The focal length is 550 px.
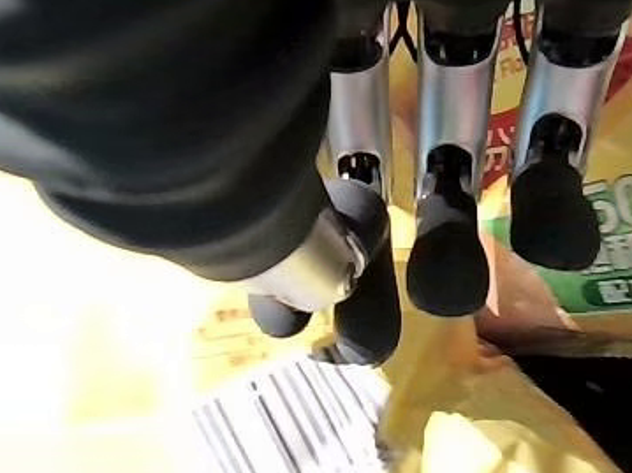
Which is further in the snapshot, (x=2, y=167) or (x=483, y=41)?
(x=483, y=41)

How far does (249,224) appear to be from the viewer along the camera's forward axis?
0.222ft

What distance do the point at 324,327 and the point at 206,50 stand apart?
0.371 ft

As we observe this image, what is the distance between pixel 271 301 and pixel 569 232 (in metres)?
0.066

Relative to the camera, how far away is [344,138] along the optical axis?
13.1 centimetres

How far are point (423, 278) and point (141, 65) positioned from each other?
0.078 metres

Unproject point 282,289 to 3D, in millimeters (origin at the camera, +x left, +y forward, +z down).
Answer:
(6, 93, 9)

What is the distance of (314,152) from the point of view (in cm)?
7.3

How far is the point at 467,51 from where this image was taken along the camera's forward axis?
0.113 m

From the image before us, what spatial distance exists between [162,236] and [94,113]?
17 mm

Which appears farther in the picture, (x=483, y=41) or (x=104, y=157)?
(x=483, y=41)

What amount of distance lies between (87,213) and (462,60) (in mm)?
81

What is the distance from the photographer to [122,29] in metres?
0.046

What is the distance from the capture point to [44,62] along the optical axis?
0.047 metres

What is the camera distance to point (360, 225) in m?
0.120

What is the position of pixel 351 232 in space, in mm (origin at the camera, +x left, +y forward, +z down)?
(-7, 111, -1)

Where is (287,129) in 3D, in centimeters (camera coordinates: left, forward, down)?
(0.3, 6.4, -1.2)

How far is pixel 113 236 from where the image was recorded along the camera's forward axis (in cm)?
6.5

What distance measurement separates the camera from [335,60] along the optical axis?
0.394ft
